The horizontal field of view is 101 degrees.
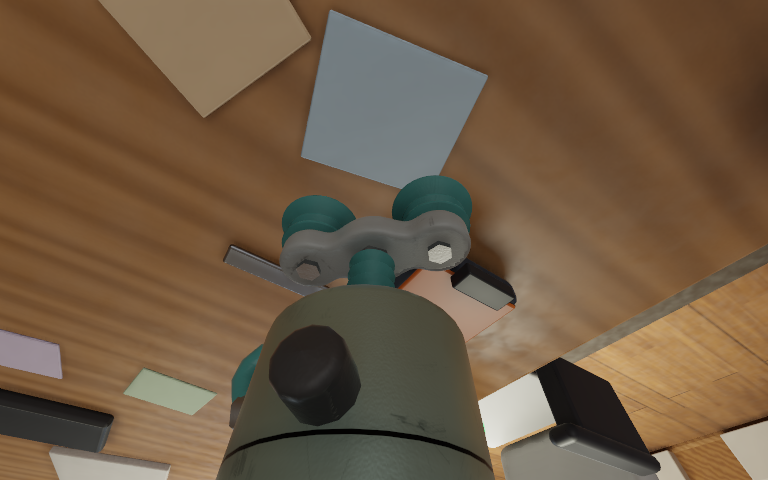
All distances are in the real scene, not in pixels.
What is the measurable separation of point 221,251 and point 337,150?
0.539 feet

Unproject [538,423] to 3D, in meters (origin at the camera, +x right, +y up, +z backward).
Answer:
(0.537, -0.637, -1.095)

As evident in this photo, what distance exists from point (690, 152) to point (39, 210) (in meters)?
0.554

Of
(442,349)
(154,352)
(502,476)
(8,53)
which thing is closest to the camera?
(442,349)

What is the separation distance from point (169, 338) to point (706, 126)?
0.581 metres

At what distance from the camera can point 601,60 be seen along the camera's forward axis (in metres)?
0.208

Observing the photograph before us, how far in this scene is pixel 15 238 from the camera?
1.004 feet

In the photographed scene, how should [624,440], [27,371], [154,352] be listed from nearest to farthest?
[154,352], [27,371], [624,440]

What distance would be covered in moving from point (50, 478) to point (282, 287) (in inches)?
38.14

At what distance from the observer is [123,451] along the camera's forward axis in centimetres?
64.9

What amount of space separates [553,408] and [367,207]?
30.94 inches

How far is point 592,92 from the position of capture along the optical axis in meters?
0.220

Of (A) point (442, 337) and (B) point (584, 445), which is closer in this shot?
(A) point (442, 337)

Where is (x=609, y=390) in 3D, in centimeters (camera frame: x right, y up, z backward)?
(64.8, -43.2, -90.6)

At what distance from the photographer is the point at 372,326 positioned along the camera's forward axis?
60 mm

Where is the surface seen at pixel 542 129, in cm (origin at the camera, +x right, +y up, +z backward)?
(11.9, 8.3, -23.6)

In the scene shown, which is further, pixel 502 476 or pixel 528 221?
pixel 502 476

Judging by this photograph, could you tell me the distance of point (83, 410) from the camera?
1.711 ft

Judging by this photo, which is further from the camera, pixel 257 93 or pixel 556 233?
pixel 556 233

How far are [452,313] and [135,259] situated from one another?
32.6 cm

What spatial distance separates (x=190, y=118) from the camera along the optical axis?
234 mm

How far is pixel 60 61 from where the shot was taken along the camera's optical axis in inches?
8.34

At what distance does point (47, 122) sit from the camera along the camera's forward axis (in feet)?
0.777
